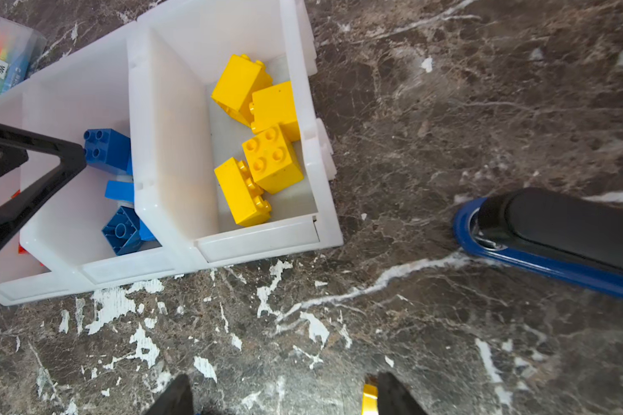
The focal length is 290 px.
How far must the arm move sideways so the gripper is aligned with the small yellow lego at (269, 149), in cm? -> Left: 0.8 centimeters.
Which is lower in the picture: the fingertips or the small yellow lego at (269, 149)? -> The fingertips.
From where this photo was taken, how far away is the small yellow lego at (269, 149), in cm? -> 20.8 centimeters.
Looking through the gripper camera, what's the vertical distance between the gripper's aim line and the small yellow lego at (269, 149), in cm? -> Up: 4.2 centimeters.
